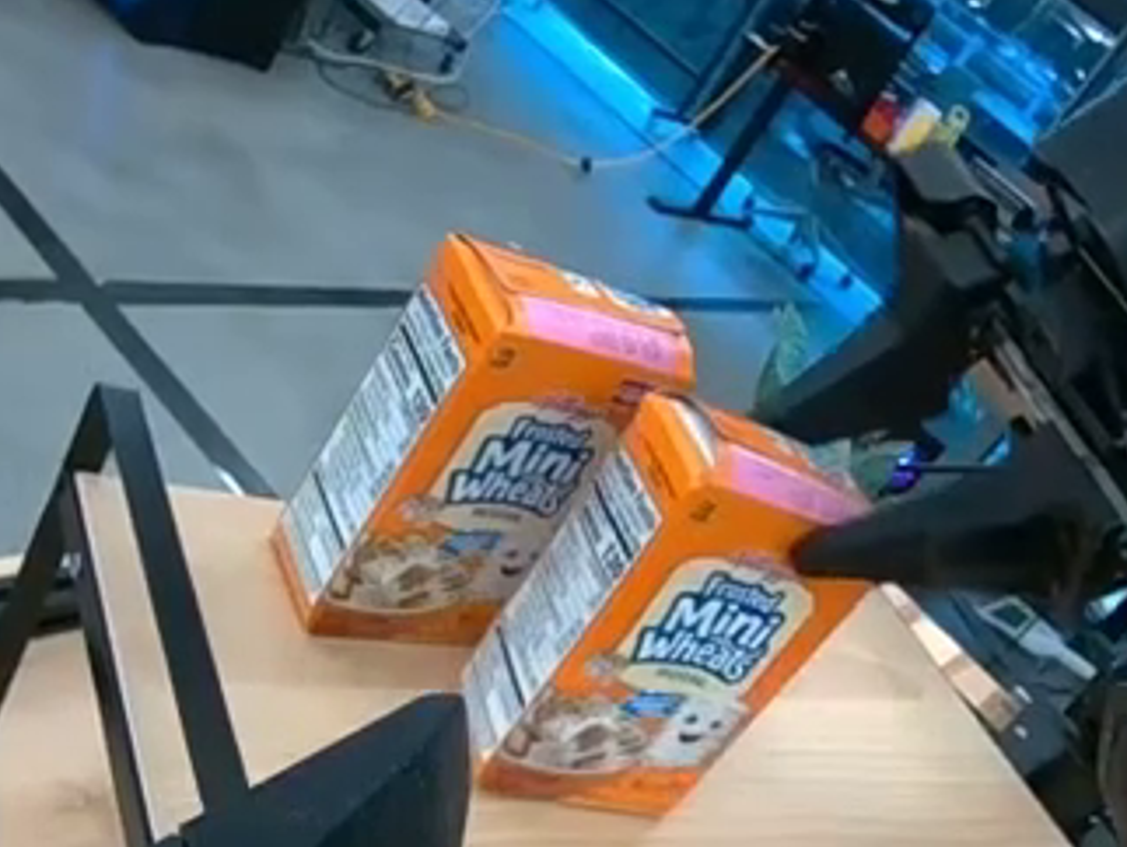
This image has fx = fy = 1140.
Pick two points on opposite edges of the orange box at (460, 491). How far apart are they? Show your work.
Actual span: about 12.7 cm
Edges: (375, 635), (587, 280)
Span in the image = sqrt((587 - 375)^2 + (635 - 280)^2) = 413 px
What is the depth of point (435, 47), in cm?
390.3
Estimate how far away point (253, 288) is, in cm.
250.0
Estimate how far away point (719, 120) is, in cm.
444.9
